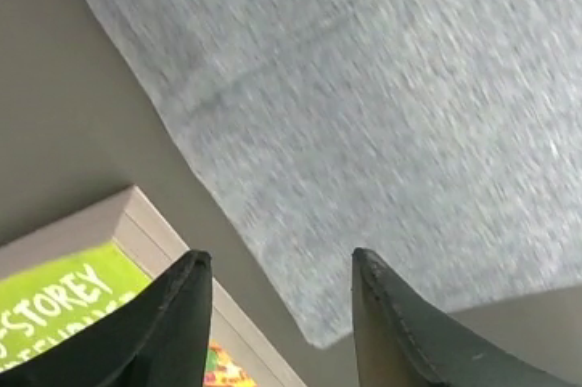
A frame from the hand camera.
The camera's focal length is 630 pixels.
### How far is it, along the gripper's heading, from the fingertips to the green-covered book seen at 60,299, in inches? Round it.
2

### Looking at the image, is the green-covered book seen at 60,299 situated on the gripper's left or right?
left

